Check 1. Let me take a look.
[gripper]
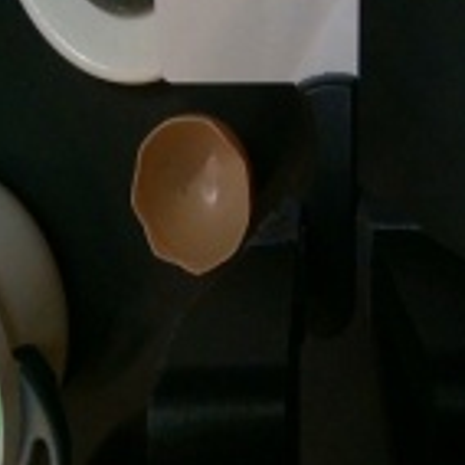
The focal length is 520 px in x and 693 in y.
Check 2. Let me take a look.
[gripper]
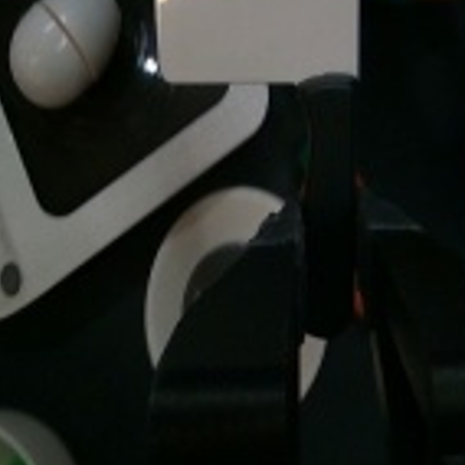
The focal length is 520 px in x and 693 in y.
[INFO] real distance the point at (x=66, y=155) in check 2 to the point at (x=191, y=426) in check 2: 23.0 cm.
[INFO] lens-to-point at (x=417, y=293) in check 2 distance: 8.8 cm.
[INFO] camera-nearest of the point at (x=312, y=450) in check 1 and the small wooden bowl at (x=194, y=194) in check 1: The small wooden bowl at (x=194, y=194) in check 1.
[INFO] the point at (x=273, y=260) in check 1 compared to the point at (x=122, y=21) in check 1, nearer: The point at (x=273, y=260) in check 1.
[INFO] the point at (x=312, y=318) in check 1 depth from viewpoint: 12.3 cm.
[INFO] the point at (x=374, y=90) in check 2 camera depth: 30.2 cm.
